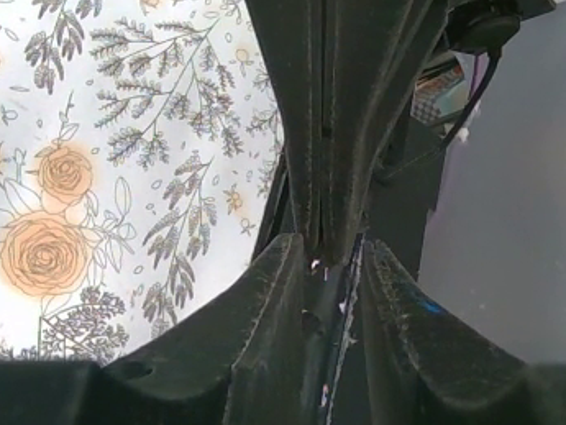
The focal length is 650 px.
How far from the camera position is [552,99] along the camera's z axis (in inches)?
24.35

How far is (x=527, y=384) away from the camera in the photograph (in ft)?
0.108

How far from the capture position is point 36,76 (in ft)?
1.083

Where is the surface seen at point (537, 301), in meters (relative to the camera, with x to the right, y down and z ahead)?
(0.217, 0.075, 0.536)

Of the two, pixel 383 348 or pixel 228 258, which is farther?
pixel 228 258

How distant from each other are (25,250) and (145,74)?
0.384ft

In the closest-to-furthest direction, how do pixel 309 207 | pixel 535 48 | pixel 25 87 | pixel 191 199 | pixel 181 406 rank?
pixel 181 406 → pixel 309 207 → pixel 25 87 → pixel 191 199 → pixel 535 48

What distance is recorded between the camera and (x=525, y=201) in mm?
556

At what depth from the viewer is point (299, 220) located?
15.5 cm

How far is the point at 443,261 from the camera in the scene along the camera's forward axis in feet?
1.567

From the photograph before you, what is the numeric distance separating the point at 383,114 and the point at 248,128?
0.245 meters

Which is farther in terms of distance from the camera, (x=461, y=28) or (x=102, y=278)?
(x=461, y=28)

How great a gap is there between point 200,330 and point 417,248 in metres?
0.385

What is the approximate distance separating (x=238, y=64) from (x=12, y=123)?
0.142 metres

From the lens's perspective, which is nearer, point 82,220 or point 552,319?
point 82,220

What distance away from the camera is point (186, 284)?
354mm

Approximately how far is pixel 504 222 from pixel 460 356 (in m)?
0.481

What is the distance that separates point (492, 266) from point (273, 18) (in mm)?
426

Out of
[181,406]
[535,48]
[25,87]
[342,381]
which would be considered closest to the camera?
[181,406]

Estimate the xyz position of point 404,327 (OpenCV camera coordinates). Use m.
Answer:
(0.017, 0.016, 0.091)

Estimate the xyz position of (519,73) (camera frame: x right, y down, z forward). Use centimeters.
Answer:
(22.6, -13.3, 59.2)

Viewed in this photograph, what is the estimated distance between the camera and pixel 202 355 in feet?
0.270

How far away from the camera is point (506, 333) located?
1.651 ft
